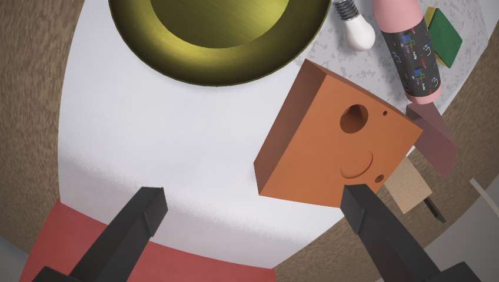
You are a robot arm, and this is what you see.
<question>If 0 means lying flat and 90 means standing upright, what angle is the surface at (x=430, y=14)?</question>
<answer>Roughly 88°</answer>
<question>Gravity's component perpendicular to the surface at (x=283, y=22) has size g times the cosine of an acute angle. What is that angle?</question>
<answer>Roughly 22°</answer>
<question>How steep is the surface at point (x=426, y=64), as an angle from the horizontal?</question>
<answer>Roughly 11°</answer>
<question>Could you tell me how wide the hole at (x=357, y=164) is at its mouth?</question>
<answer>Roughly 55 millimetres</answer>
